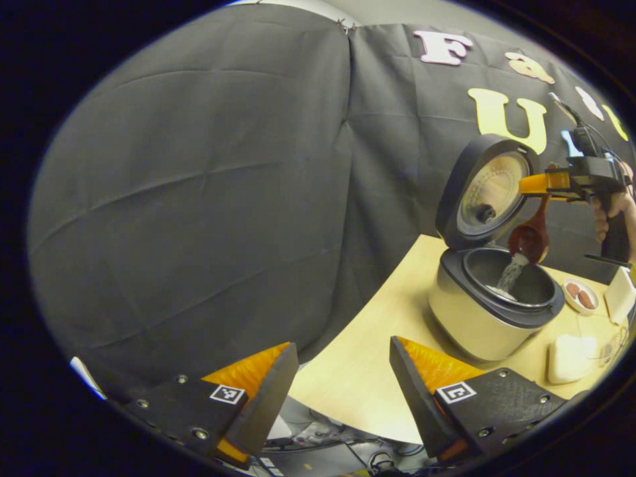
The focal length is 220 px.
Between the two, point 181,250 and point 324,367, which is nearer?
point 324,367

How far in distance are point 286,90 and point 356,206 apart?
2.243 feet

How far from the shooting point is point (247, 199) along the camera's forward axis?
634 millimetres

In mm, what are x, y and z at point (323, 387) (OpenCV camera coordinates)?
(0, 278, 270)

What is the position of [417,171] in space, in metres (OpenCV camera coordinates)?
(0.408, -0.325, 0.775)

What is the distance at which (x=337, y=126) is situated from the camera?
0.788 m

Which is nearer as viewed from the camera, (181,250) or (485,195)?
(485,195)

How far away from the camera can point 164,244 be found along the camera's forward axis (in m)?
0.491

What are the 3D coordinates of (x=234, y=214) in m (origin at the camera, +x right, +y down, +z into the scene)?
(-0.261, -0.085, 0.619)

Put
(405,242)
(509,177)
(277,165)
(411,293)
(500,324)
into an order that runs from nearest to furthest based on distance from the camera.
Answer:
(500,324)
(509,177)
(411,293)
(277,165)
(405,242)

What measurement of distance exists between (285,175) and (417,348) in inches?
27.45

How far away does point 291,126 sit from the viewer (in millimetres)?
658

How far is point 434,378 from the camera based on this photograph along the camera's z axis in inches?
2.85

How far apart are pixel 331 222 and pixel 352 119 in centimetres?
56.6

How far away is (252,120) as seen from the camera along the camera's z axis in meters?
0.563

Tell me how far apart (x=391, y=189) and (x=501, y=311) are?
772 mm

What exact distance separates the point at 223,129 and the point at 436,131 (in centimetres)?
77.6

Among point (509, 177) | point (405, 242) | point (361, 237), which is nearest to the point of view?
point (509, 177)

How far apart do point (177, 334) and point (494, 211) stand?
97.9cm

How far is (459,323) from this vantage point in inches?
10.93

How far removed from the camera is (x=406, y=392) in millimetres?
79

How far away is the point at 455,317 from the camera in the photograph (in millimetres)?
291

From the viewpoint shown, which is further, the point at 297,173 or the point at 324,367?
the point at 297,173
